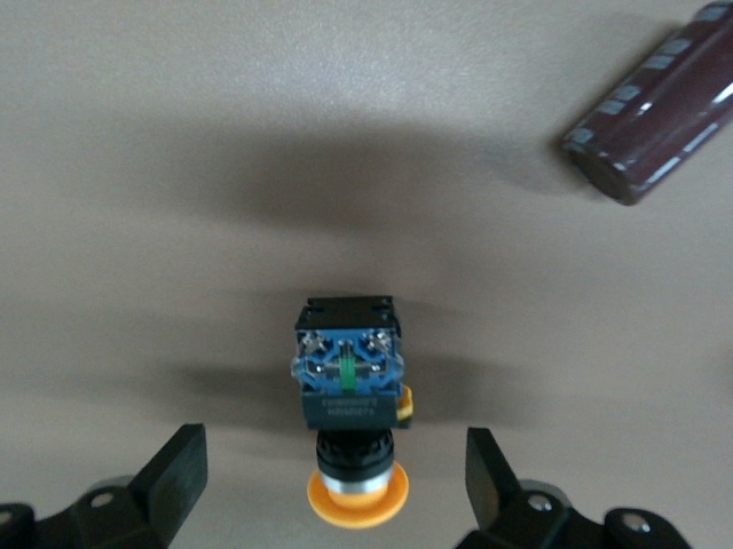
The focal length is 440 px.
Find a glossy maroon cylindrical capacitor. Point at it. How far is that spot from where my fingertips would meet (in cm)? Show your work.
Where the fingertips would meet: pixel (340, 437), depth ≈ 16.4 cm
Glossy maroon cylindrical capacitor: pixel (653, 120), depth ≈ 12.2 cm
Forward = object depth − fingertip depth = 12.2 − 16.4 = -4.2 cm
Right of the fingertips ≈ 9.0 cm
Down from the fingertips ≈ -10.3 cm
Distance = √(forward² + right² + down²) = √((-4.2)² + 9.0² + (-10.3)²) = 14.3 cm
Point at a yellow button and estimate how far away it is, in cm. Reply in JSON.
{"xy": [347, 416], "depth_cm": 15.0}
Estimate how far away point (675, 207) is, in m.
0.154
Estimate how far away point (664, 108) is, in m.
0.121
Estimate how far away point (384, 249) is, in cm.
16.0
